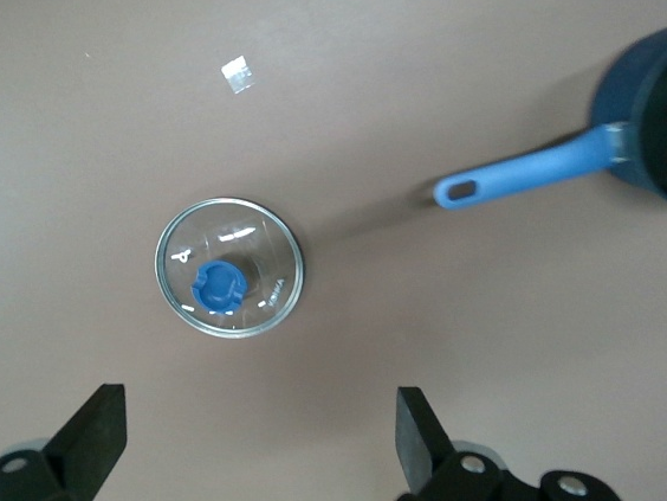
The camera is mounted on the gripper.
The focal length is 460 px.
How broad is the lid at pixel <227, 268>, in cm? about 17.2 cm
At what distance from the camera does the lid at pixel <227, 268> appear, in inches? about 19.1 in
